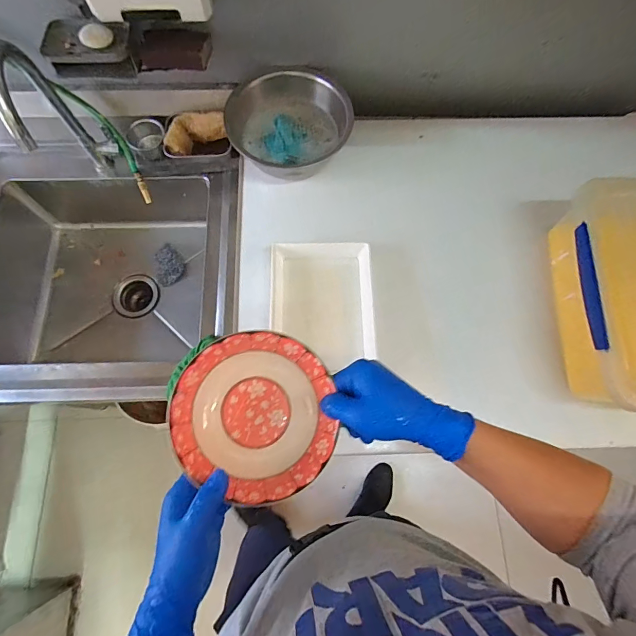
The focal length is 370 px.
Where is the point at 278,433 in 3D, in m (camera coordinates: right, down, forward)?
(-0.045, 0.128, 0.416)

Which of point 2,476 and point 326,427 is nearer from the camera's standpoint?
point 326,427

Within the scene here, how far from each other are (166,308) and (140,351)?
0.410 feet

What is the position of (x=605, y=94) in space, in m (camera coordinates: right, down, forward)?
(0.720, -0.559, 0.935)

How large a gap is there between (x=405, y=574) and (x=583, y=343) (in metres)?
0.486

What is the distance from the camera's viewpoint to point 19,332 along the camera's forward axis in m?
0.880

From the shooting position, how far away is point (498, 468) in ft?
1.175

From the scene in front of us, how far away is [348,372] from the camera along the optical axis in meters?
0.392

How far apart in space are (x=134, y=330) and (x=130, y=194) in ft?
1.187

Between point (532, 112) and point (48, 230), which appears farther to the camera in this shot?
point (532, 112)

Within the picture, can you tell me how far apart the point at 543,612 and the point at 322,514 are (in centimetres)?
123.7

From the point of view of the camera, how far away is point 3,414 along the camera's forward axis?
1.459 meters

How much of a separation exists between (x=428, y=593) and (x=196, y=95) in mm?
884

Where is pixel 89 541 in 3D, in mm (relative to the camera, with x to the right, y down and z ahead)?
(-853, 832, 1389)

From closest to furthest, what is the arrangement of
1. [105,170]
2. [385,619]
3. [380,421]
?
1. [385,619]
2. [380,421]
3. [105,170]

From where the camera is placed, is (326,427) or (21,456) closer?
(326,427)

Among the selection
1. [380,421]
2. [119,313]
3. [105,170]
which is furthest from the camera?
[119,313]

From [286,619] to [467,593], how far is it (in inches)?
6.39

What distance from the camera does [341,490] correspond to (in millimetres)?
1389

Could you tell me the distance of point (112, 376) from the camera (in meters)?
0.698

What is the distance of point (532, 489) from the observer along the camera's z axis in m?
0.351

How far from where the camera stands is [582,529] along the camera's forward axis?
13.22 inches

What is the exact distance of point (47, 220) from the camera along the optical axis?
0.956 m
